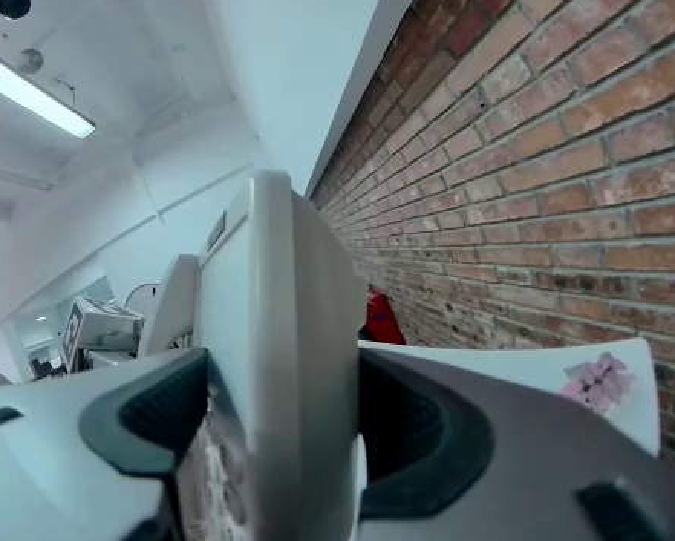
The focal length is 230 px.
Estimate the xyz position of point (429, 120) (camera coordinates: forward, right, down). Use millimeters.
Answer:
(525, 254, -370)

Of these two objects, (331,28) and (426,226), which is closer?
(331,28)

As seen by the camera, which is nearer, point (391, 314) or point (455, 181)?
point (455, 181)

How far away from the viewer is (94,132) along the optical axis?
1.316m

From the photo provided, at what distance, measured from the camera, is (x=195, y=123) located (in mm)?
1991

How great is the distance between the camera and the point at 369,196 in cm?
108.6

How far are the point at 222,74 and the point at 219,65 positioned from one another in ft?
0.502

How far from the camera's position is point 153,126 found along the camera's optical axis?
1.829 metres

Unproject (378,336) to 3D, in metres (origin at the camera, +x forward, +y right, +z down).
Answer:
(1.626, 0.289, 0.450)

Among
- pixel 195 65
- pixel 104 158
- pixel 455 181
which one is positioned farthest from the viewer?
pixel 104 158

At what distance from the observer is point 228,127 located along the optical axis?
6.877 feet

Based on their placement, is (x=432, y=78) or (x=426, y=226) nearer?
(x=432, y=78)

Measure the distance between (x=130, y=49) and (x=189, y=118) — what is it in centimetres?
111.4

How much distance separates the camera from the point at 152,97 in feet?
4.796

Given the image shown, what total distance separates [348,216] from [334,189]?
0.202m

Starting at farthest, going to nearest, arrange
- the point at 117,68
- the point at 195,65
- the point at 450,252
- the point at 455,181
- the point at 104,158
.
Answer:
the point at 104,158
the point at 195,65
the point at 117,68
the point at 450,252
the point at 455,181

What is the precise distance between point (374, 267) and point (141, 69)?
8.602 ft

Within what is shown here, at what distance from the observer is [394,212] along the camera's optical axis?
0.959 meters

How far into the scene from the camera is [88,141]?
135.6cm

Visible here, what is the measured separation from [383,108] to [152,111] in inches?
104.63

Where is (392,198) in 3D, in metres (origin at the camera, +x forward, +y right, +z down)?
(0.914, 0.227, -0.281)

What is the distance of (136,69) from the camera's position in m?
1.064

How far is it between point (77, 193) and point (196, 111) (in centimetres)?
197.0
